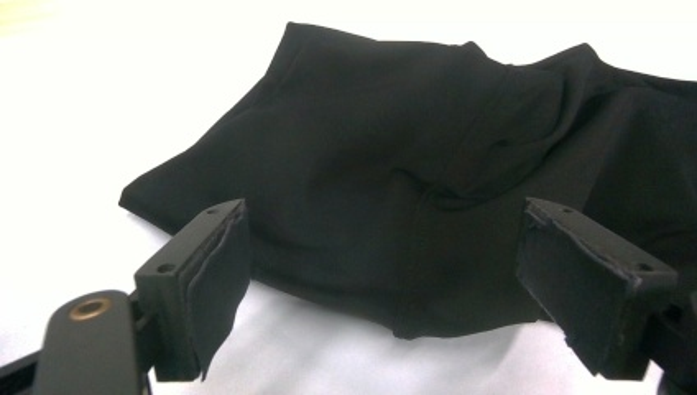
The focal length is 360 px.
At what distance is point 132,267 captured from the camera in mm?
139

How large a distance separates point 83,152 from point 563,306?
0.645 feet

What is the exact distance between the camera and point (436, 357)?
0.441 ft

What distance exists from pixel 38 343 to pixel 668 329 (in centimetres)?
17.4

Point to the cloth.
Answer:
[395,155]

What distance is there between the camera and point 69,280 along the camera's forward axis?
0.133 meters

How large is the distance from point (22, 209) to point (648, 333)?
0.207 m

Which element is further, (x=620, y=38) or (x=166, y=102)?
(x=620, y=38)

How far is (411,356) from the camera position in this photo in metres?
0.133

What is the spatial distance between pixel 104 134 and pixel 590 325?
0.203 meters

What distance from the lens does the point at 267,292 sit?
5.15 inches

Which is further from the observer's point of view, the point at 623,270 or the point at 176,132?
the point at 176,132

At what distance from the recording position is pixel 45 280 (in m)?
0.132

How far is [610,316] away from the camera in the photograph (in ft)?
0.219

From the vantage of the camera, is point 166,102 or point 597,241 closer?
point 597,241

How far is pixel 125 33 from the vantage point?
213 mm

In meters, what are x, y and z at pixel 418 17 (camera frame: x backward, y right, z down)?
(-0.264, 0.052, -0.134)

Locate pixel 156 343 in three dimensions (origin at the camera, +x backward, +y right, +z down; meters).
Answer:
(-0.064, -0.034, 0.026)
